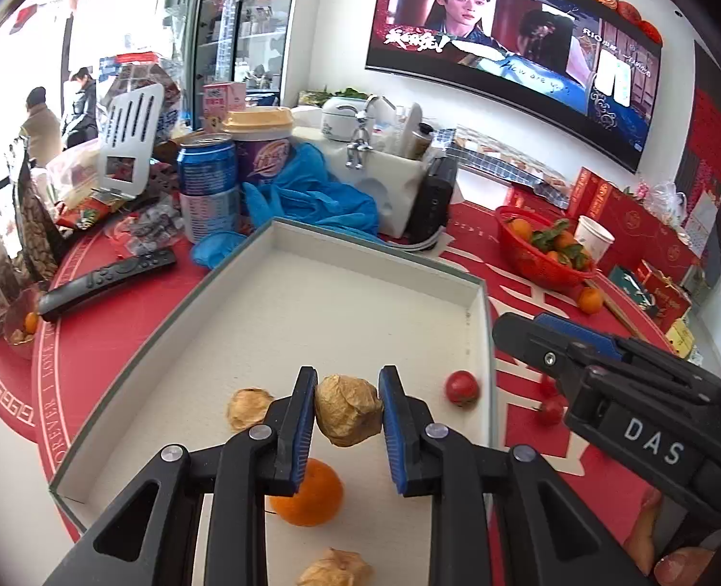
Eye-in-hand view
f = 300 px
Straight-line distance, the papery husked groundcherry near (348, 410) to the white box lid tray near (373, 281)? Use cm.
approximately 19.0 centimetres
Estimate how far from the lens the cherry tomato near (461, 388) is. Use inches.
approximately 7.1 inches
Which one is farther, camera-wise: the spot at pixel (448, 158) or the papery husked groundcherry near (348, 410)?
the spot at pixel (448, 158)
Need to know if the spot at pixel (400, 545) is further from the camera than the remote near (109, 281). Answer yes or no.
no
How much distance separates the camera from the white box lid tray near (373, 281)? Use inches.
approximately 11.0 inches
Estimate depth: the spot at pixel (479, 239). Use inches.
approximately 15.9 inches
